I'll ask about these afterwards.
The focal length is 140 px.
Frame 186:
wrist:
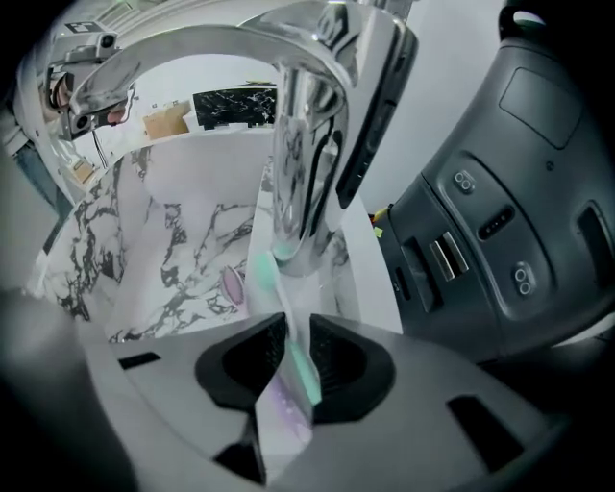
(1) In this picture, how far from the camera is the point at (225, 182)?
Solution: 27.3 cm.
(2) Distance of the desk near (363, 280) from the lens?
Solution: I'd estimate 9.8 cm.
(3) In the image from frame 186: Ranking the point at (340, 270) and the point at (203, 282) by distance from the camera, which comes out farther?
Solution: The point at (203, 282) is further.
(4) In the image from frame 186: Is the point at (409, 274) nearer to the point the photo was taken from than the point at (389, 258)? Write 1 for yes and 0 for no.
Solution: 1
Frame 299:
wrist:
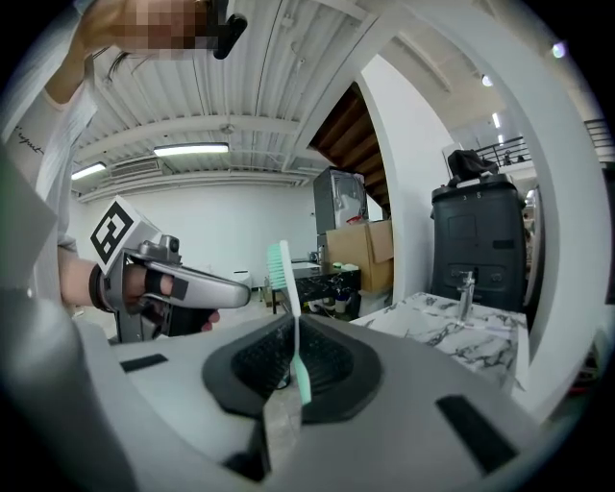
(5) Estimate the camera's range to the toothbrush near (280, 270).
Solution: About 11.3 cm.
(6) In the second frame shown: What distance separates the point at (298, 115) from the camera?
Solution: It's roughly 166.9 cm from the lens.
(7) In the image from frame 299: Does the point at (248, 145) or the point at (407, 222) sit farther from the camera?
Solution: I think the point at (248, 145).
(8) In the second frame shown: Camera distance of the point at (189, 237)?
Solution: Roughly 262.7 cm.
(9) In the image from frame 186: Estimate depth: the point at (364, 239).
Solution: About 11.6 cm.
